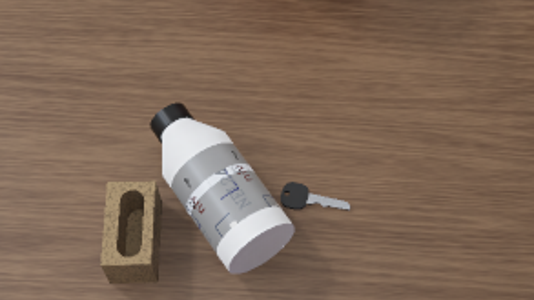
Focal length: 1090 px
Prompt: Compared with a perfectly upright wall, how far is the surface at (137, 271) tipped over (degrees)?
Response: 2°.

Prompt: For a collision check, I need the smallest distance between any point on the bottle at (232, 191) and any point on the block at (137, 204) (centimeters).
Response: 0.8 cm.

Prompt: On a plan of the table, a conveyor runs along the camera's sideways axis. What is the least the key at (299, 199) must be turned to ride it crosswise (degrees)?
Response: 70°.

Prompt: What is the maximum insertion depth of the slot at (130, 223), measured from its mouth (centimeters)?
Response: 3.4 cm.

